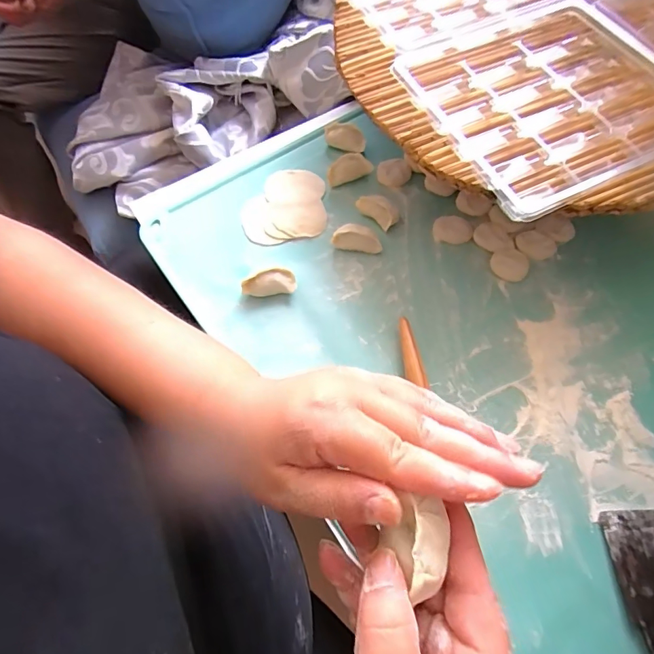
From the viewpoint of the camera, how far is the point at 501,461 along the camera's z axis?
179 mm

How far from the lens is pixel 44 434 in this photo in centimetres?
17.8

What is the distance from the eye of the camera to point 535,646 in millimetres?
326

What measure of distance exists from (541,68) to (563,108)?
5.5 cm

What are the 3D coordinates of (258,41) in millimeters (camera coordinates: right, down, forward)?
(-116, -487, 759)

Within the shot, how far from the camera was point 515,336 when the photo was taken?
0.436 metres

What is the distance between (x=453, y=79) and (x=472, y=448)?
0.378 meters

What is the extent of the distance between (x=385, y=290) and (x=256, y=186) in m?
0.199

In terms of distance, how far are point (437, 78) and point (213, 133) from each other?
1.279 ft

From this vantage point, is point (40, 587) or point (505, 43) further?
point (505, 43)

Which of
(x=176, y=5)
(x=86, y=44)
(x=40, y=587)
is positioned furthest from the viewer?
(x=86, y=44)

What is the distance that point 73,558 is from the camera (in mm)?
162

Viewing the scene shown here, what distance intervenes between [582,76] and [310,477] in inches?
17.83

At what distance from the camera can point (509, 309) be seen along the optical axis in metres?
0.452

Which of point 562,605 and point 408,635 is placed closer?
point 408,635

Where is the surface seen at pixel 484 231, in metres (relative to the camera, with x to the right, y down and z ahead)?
(0.172, -0.104, 0.487)

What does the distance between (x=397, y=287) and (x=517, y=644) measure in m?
0.311

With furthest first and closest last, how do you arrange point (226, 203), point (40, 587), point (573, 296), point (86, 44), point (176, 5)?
point (86, 44) > point (176, 5) > point (226, 203) > point (573, 296) > point (40, 587)

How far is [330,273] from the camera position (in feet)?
1.549

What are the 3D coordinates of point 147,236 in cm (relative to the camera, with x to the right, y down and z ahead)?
(-19.8, -10.0, 49.1)

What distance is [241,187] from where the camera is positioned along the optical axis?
520 mm

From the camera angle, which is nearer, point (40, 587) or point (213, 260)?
point (40, 587)

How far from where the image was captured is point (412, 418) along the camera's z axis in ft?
0.632
